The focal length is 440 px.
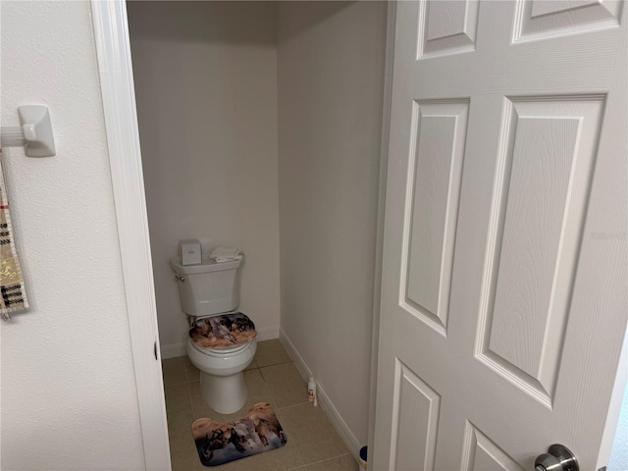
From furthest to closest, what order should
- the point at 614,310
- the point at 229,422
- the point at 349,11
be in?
the point at 229,422 > the point at 349,11 > the point at 614,310

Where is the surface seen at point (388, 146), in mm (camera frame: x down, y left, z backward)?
(-280, -234, -1392)

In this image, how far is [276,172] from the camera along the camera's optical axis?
278cm

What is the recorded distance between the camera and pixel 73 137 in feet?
2.98

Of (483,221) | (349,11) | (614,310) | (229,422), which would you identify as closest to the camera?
(614,310)

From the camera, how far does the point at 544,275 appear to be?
861mm

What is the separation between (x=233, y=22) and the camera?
8.18ft

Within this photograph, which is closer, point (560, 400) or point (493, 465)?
point (560, 400)

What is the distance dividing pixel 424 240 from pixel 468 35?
50cm

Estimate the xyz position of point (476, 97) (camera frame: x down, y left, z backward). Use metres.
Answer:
(-0.31, -0.36, -0.98)

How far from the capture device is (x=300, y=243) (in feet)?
8.21

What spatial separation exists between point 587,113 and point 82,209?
3.27 feet

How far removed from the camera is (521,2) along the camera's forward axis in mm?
853

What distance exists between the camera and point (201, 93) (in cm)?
252

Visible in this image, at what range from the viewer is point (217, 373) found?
87.8 inches

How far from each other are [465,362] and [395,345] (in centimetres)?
33

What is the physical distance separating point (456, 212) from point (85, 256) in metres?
0.86

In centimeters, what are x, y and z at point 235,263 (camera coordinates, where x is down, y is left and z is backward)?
(17, 46, -262)

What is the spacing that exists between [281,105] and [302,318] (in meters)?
1.26

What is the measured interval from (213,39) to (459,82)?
1.87m

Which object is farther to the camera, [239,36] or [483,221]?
[239,36]

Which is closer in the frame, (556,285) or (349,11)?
(556,285)

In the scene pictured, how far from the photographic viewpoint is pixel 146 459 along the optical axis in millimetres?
1152
